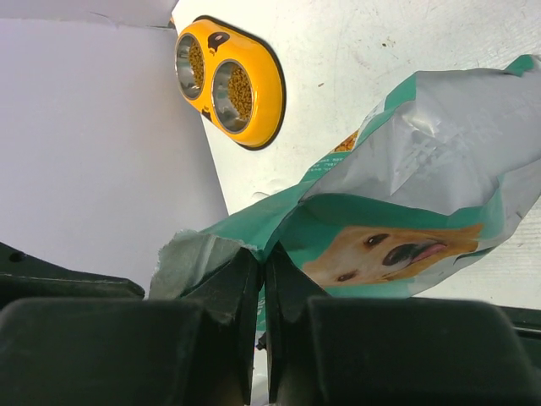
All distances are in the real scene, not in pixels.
A straight line from the spot at <78, 85> to the spot at <79, 141> would be 128mm long.
The distance between the lens and the spot at <56, 228> is 667mm.
The distance from the camera to the spot at <248, 19> exceeds that to the spot at <360, 275> by 421mm.
Measured from the camera, the spot at <79, 141> is 715mm away.
The spot at <366, 218> and the spot at <56, 228> sit about 698mm from each other.
The depth gap between the spot at <409, 255> and the farther spot at <78, 85> is 528mm.
From the lens, the spot at <366, 218> is about 158mm away.
